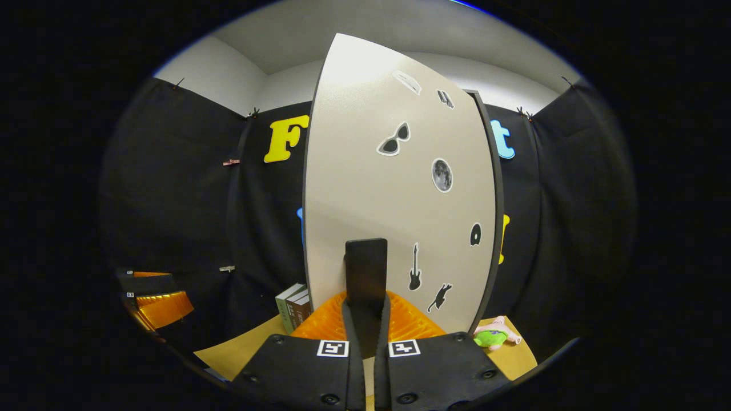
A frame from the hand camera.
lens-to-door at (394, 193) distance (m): 0.157
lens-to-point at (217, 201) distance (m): 0.740
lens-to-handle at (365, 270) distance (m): 0.124
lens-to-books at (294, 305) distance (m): 0.308
